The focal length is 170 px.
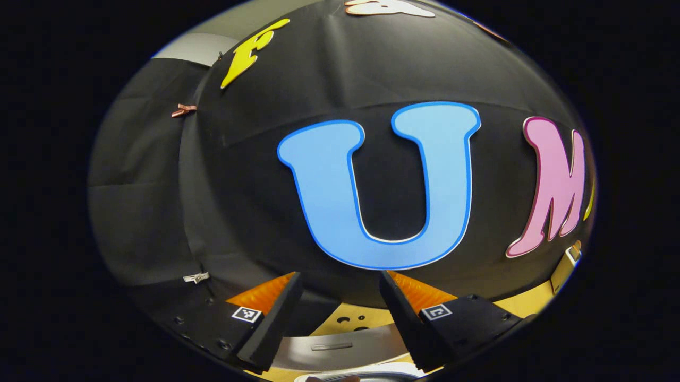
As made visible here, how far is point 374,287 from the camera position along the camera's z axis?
335mm

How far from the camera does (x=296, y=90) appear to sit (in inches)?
9.10

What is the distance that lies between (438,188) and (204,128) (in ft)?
2.034

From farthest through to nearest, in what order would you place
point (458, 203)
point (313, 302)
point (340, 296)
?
point (313, 302), point (340, 296), point (458, 203)

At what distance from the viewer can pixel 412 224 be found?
0.235 metres

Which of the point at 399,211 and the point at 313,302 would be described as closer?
the point at 399,211

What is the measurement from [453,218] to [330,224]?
0.198m

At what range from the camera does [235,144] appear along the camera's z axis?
320 mm

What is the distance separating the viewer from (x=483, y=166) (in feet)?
0.559

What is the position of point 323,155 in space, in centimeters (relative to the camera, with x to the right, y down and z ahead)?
(-2.7, -7.2, 24.8)

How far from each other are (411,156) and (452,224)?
12.9 centimetres

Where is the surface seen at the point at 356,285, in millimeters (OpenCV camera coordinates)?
(35, 236, 351)

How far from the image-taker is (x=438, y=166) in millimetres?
195

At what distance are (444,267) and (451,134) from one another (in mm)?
254

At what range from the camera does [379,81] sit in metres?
0.185

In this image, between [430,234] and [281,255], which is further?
[281,255]

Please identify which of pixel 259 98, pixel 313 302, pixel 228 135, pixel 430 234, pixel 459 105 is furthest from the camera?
pixel 313 302

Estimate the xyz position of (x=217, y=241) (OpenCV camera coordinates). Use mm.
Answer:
(-404, 165, 431)

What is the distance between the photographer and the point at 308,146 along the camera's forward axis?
0.826ft

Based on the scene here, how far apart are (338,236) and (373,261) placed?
0.079 m

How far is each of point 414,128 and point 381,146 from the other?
0.179 ft

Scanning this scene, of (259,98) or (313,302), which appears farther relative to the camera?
(313,302)

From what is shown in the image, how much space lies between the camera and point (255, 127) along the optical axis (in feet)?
0.932
